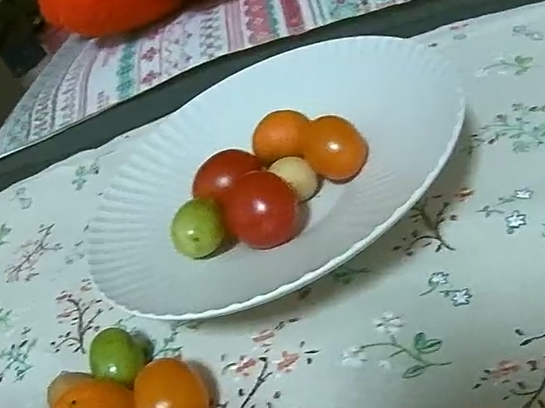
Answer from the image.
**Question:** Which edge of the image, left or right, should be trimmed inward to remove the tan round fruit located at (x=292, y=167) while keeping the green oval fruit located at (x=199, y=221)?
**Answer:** right

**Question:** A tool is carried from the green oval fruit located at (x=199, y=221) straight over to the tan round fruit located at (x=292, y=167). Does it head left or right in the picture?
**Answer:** right

